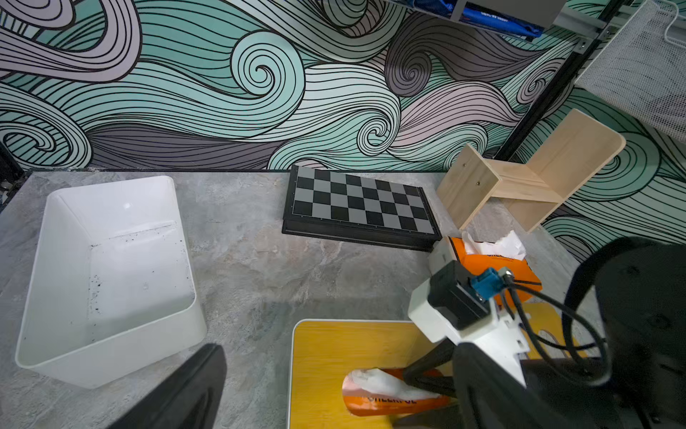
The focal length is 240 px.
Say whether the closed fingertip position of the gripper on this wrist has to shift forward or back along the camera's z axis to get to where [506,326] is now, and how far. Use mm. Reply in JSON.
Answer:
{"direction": "forward", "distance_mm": 79}

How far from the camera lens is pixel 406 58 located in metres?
0.510

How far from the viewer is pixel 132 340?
0.226 m

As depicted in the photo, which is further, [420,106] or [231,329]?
[420,106]

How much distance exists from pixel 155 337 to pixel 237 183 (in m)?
0.321

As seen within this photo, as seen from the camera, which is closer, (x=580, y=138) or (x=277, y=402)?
(x=277, y=402)

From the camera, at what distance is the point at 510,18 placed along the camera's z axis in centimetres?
35.8

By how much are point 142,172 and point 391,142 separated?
56.7cm

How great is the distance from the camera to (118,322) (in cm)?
29.9

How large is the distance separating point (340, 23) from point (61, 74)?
0.452 m

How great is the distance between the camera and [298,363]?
25.5 centimetres

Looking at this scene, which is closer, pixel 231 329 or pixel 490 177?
pixel 231 329

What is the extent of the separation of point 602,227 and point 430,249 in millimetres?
478

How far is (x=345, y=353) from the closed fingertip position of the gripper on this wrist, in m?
0.192

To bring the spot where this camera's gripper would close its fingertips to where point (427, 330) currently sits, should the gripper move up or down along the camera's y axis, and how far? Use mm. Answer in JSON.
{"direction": "down", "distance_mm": 32}

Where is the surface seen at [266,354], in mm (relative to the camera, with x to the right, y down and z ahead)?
(-94, 165, 313)

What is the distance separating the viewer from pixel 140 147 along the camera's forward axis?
47.4 centimetres

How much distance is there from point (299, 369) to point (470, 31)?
26.00 inches

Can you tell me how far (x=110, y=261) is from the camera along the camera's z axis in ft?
1.129

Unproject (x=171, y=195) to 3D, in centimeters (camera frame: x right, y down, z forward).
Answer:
(-25.3, -3.3, 36.3)

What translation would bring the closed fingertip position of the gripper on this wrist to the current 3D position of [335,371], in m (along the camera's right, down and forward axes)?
(-0.004, 0.101, 0.160)

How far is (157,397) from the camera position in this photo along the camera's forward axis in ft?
0.220

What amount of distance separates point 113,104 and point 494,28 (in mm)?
632

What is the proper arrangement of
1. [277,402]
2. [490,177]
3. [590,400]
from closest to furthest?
[590,400]
[277,402]
[490,177]

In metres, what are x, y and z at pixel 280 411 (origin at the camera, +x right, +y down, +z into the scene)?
(-0.067, 0.209, 0.278)

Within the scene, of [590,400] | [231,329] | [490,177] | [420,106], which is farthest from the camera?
[420,106]

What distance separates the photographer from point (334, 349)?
267 millimetres
